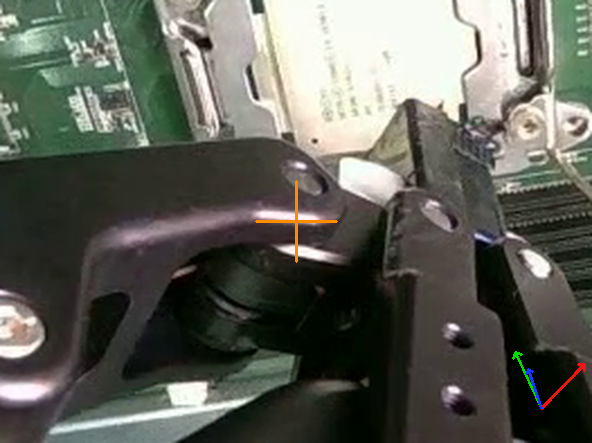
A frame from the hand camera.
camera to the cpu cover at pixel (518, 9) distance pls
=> 18.9 centimeters
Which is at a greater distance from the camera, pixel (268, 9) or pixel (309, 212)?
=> pixel (268, 9)
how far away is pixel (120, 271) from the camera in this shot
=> 9.1 centimeters
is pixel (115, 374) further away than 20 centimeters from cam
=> no
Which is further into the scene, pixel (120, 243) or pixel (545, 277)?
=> pixel (545, 277)
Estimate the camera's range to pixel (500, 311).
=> 11.6 centimeters
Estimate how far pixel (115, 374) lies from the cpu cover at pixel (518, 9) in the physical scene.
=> 12.8 centimeters
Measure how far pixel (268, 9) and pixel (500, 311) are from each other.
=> 9.7 centimeters
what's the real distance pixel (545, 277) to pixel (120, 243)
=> 6.2 centimeters
